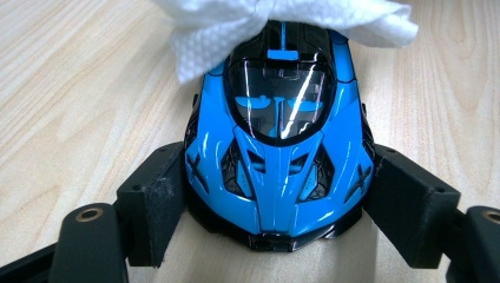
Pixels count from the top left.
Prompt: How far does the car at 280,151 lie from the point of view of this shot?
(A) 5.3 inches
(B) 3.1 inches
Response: B

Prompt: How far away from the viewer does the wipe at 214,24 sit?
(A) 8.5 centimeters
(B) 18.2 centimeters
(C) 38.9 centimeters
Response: A

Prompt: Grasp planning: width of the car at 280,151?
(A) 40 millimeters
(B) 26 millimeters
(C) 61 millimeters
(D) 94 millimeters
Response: C

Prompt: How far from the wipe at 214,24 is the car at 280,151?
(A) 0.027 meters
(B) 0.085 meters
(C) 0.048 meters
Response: C

